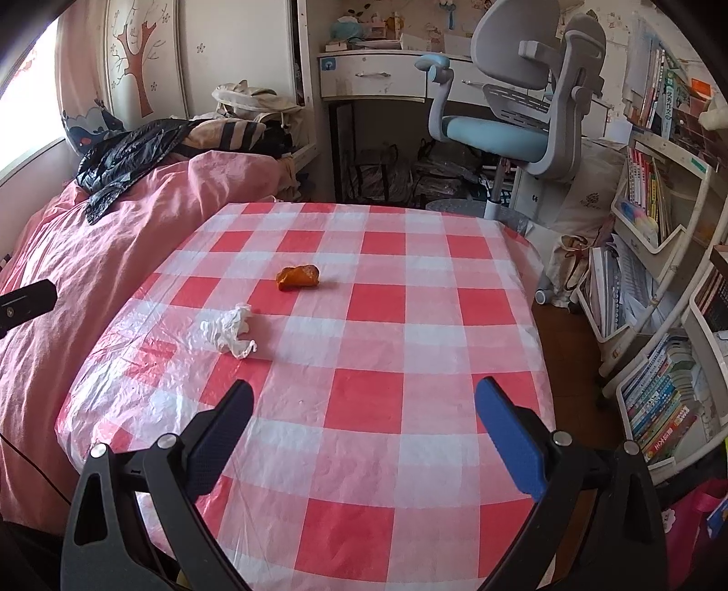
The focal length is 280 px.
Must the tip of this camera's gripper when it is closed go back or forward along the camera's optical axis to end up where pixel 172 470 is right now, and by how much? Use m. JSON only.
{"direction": "back", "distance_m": 0.076}

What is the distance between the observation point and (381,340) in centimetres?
24.4

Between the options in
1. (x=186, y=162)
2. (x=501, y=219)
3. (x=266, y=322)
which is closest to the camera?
(x=266, y=322)

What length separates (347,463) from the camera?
6.56 inches

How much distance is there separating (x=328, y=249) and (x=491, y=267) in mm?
203

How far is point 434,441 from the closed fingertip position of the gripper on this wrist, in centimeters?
8.8

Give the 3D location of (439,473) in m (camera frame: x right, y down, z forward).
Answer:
(0.050, 0.111, 0.157)

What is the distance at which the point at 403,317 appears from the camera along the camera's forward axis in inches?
10.32

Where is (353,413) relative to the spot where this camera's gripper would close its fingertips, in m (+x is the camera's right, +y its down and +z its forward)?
(-0.009, 0.042, 0.066)

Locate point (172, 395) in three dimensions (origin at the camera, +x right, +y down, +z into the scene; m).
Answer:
(-0.172, 0.080, 0.199)

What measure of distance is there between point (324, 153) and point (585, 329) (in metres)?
1.253

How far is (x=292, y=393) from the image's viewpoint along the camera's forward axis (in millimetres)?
207

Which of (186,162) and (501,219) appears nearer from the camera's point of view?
(186,162)

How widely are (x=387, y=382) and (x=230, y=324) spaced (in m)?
0.148

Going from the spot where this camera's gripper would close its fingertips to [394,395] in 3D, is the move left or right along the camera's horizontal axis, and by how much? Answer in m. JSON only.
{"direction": "right", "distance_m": 0.022}

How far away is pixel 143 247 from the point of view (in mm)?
331

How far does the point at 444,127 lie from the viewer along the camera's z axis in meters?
0.605

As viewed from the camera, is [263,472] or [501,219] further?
[501,219]

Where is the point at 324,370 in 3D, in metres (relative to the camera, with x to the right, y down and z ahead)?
(-0.032, 0.053, 0.224)

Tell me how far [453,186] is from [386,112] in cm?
57.8

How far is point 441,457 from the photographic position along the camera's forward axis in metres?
0.165

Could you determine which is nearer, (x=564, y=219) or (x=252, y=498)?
(x=252, y=498)

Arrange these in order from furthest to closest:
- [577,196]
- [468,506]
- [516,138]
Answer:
[577,196]
[516,138]
[468,506]

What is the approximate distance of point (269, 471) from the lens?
161 mm

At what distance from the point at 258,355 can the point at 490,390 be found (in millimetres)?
198

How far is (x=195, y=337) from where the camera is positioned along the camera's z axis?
9.78 inches

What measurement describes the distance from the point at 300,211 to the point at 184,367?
0.303 metres
